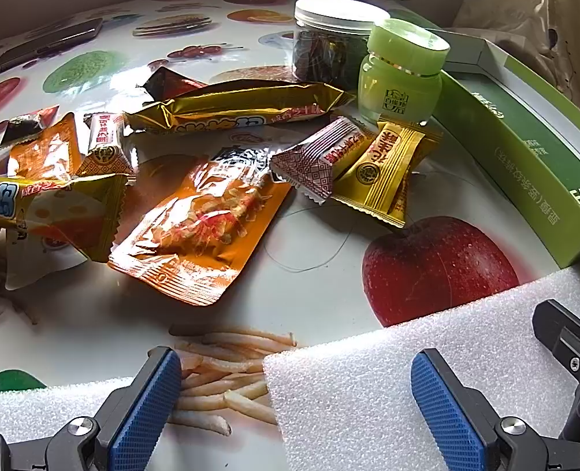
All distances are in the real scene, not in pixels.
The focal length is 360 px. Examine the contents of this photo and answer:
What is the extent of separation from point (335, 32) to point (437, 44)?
0.220 feet

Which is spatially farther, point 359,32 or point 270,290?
point 359,32

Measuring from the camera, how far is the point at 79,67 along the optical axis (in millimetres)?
276

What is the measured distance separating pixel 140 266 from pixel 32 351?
6.1 centimetres

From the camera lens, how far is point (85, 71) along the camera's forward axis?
268 millimetres

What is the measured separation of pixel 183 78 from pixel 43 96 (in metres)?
0.155

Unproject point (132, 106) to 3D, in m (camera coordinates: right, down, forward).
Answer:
(-0.111, -0.093, 0.224)

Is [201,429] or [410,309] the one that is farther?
[410,309]

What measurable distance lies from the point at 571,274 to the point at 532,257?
2.6 cm

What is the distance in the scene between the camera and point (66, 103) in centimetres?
23.2

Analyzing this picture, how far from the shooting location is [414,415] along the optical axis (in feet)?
0.346

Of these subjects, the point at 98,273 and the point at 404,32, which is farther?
the point at 404,32

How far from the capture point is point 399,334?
4.95 inches

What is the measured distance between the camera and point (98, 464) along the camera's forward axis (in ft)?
0.195

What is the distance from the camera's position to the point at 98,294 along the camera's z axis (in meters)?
0.133

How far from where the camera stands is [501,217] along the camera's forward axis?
17.8 centimetres

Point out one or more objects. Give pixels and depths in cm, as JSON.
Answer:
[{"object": "green jar", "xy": [402, 74], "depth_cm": 18.8}, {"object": "large orange pouch", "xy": [203, 230], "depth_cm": 14.8}, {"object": "white lid", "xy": [341, 12], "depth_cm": 21.1}, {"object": "long gold bar", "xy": [238, 109], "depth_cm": 19.5}, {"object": "red-white packet", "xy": [319, 155], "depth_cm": 16.6}, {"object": "yellow packet", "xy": [376, 173], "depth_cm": 16.5}]

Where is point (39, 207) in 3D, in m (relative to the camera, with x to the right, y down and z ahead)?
(-0.105, -0.014, 0.122)
